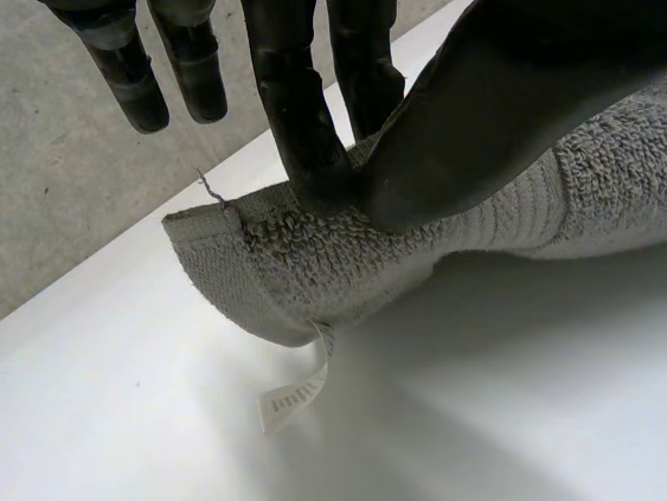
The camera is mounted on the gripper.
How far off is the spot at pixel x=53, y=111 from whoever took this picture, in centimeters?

58.9 centimeters

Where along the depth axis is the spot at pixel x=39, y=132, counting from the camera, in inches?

23.1 inches

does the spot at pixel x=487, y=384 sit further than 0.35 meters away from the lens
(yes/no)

no

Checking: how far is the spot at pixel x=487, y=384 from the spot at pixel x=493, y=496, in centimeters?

4.7 centimeters

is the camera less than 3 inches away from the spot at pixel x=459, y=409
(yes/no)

no

